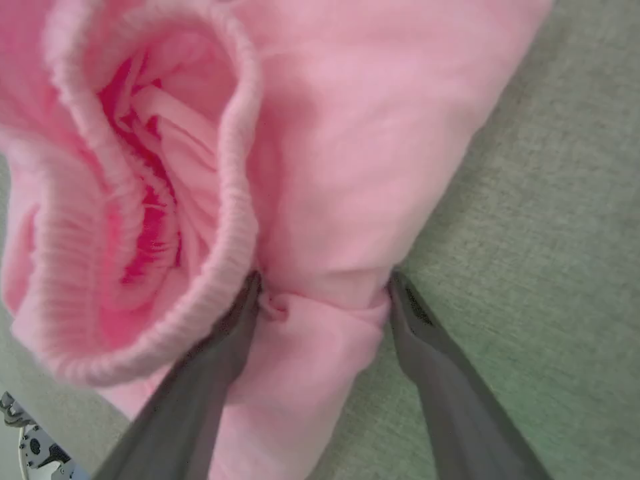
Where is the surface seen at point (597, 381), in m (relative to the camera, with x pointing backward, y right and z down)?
(-0.087, 0.077, 0.039)

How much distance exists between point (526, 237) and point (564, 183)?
0.061 ft

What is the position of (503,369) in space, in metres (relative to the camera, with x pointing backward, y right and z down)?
(-0.095, 0.054, 0.038)

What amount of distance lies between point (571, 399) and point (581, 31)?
0.108 m

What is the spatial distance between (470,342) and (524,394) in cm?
2.0

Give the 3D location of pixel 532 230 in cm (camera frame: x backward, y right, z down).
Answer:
(-9.3, 6.1, -0.3)

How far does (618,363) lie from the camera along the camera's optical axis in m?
0.086

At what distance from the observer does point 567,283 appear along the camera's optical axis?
9.0cm

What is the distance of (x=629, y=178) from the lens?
87 millimetres

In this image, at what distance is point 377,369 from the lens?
106mm

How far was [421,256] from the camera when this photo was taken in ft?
0.337

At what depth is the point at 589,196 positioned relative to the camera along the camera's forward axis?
0.089 metres

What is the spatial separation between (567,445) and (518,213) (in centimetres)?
6.8

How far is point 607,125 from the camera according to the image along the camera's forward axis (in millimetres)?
89

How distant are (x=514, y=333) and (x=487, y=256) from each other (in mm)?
23

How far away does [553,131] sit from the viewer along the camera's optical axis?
0.093 metres

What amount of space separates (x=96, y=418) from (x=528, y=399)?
7.20 inches

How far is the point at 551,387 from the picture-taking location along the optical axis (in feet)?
0.298
